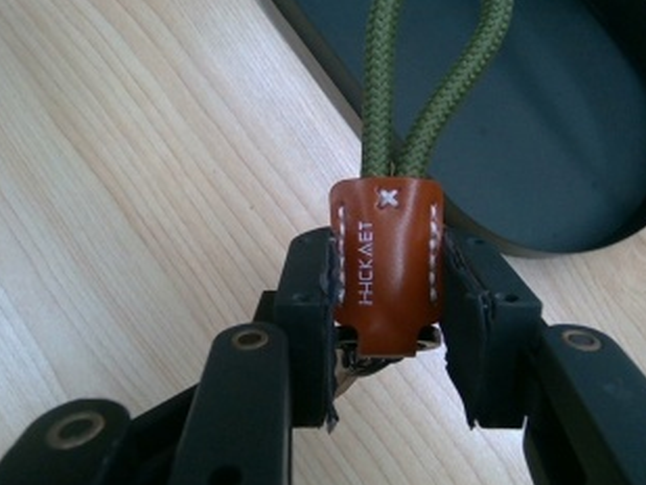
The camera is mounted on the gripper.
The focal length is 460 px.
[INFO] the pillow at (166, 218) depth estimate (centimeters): not in view
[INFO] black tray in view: yes
